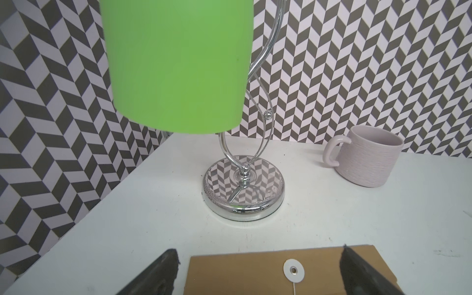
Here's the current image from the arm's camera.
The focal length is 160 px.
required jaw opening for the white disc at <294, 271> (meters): 0.025
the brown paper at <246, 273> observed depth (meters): 0.197
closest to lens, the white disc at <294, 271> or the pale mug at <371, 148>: white disc
